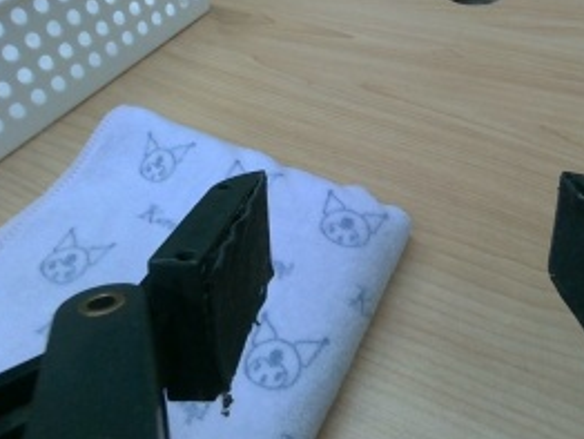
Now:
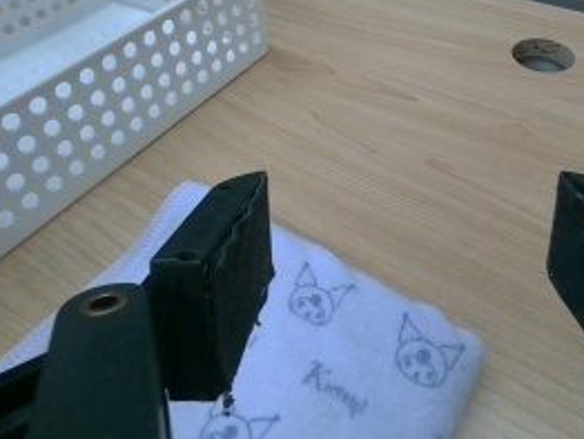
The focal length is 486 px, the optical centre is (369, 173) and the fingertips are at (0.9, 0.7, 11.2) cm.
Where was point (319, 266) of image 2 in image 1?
[250, 160]
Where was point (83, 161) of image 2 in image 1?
[24, 105]
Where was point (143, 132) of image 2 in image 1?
[85, 81]
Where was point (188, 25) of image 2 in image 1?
out of view
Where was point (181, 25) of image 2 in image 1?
out of view
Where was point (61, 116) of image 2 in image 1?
out of view
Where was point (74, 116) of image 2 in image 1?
[10, 57]
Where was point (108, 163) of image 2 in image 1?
[50, 110]
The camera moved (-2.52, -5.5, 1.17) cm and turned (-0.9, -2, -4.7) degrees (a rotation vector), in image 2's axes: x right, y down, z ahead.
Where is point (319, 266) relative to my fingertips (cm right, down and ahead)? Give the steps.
In image 1: (250, 160)
Lens distortion: small
Without the rotation = (250, 160) rotated by (0.9, 2, 4.7) degrees = (270, 144)
Parallax in y = 144 - 266 = -122 px
Pixels from centre = 144 - 173 = -29 px
Depth = (focal length * move down - pixels from centre * move ahead) / parallax = (486 * (-5.5) - (-29) * 1.17) / (-122) = (-2673 - (-33.93)) / (-122) = -2639.07 / (-122) = 21.6 cm
Right of the camera = (x - centre x) * depth / focal length = (319 - 369) * 21.6 / 486 = -2.2 cm
Down from the camera = (y - centre y) * depth / focal length = (266 - 173) * 21.6 / 486 = 4.1 cm
Offset = (right, down, depth) - fingertips = (-2.2, 4.1, 21.6) - (0.9, 0.7, 11.2) = (-3.1, 3.4, 10.4) cm
If I closed now, would that point be between the fingertips? no
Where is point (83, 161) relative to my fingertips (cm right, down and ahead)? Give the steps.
In image 1: (24, 105)
Lens distortion: small
Without the rotation = (24, 105) rotated by (0.9, 2, 4.7) degrees = (55, 72)
Parallax in y = 72 - 161 = -89 px
Pixels from centre = 72 - 173 = -101 px
Depth = (focal length * move down - pixels from centre * move ahead) / parallax = (486 * (-5.5) - (-101) * 1.17) / (-89) = (-2673 - (-118.17)) / (-89) = -2554.83 / (-89) = 28.7 cm
Right of the camera = (x - centre x) * depth / focal length = (83 - 369) * 28.7 / 486 = -16.9 cm
Down from the camera = (y - centre y) * depth / focal length = (161 - 173) * 28.7 / 486 = -0.7 cm
Offset = (right, down, depth) - fingertips = (-16.9, -0.7, 28.7) - (0.9, 0.7, 11.2) = (-17.8, -1.4, 17.5) cm
If I closed now, would that point be between the fingertips? no
